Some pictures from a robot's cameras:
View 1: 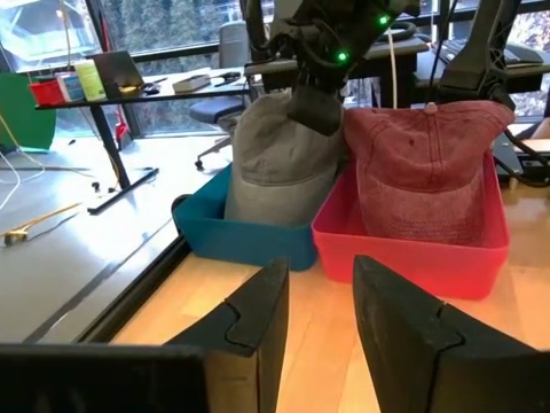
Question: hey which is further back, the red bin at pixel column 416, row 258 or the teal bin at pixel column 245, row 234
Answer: The teal bin.

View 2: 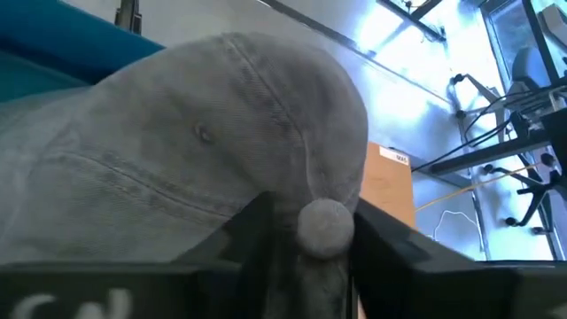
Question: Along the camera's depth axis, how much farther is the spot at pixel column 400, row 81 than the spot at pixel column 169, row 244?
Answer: 1.876 m.

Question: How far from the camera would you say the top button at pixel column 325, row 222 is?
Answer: 0.081 m.

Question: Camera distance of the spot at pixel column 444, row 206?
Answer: 1.785 m.

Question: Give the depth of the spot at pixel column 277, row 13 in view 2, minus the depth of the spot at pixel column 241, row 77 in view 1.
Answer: -0.466 m.

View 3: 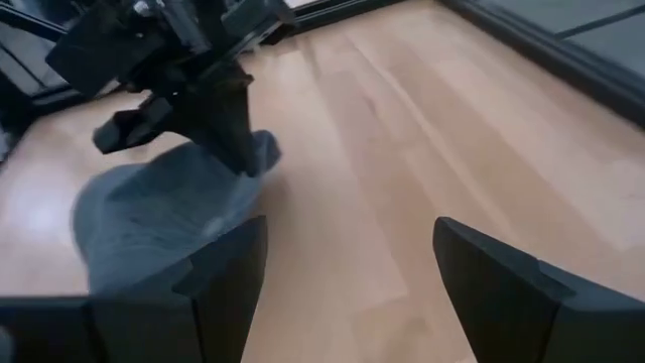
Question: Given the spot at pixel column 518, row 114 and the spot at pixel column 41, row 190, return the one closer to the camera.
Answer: The spot at pixel column 518, row 114.

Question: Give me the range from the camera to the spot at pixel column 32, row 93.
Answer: 0.571 m.

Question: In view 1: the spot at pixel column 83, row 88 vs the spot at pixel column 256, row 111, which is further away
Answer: The spot at pixel column 83, row 88.

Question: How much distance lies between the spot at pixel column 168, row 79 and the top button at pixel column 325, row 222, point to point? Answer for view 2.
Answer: 0.077 m.

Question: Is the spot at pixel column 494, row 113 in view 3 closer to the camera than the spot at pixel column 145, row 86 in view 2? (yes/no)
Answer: No.

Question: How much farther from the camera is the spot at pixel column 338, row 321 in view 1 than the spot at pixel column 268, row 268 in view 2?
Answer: 0.273 m.

